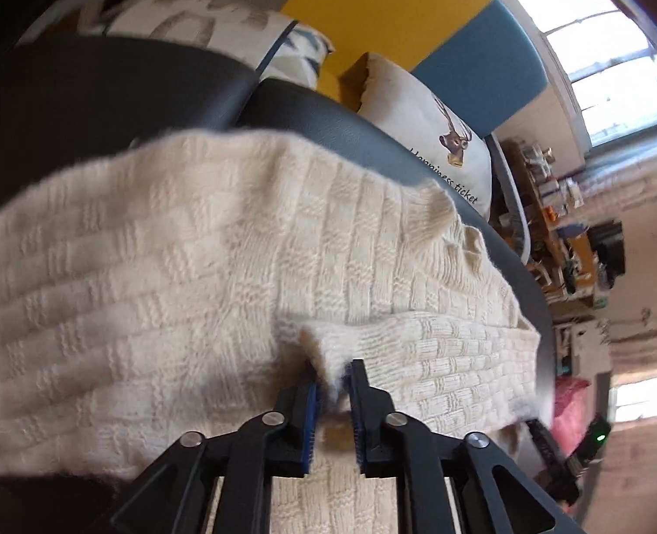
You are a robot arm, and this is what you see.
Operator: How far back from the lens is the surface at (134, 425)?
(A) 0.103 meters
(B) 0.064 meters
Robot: B
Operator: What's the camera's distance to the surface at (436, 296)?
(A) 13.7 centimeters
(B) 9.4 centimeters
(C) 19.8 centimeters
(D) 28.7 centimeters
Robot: C
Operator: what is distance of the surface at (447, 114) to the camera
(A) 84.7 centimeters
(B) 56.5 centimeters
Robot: B
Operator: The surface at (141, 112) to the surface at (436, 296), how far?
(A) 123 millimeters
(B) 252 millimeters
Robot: B
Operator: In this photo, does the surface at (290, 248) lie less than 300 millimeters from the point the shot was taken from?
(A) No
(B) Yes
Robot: B
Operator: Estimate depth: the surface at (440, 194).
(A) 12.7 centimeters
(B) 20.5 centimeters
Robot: B
